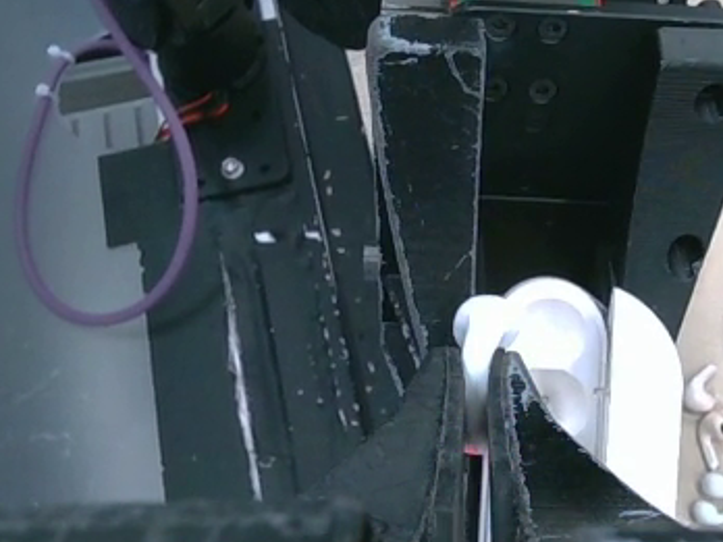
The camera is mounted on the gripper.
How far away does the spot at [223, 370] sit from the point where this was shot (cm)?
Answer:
48.0 cm.
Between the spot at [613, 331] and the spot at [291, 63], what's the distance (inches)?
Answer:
17.7 in.
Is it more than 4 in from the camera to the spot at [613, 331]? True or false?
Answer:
True.
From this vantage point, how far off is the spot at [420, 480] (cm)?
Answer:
8.4 cm.
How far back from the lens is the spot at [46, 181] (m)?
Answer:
0.544 m.
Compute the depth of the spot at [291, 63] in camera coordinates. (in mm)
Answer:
563 mm.
